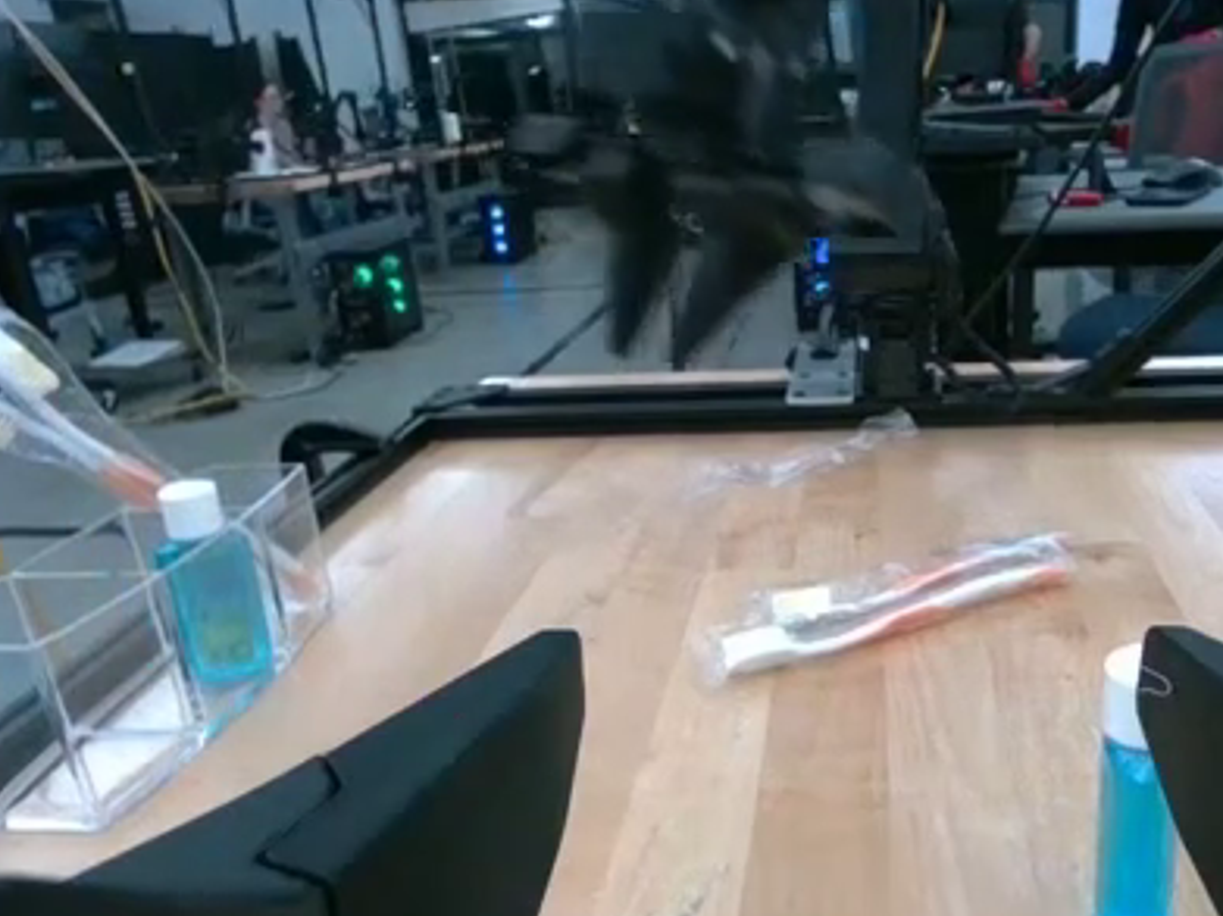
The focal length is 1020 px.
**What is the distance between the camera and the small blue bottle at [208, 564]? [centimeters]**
approximately 41.0 cm

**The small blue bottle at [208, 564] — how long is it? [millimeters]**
approximately 93 mm

